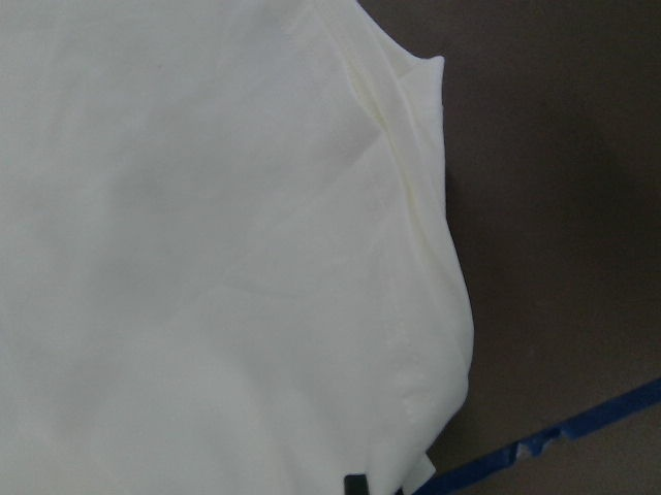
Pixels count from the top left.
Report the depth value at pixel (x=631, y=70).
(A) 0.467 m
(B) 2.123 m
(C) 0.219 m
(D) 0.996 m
C
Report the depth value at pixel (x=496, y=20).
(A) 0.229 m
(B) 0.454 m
A
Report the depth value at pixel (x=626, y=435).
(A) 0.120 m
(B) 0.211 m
B
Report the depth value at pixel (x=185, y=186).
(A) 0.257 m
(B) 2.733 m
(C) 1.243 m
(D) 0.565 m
A
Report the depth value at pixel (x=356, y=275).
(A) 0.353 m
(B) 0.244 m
B
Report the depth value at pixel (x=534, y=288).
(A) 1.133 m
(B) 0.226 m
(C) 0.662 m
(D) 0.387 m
B
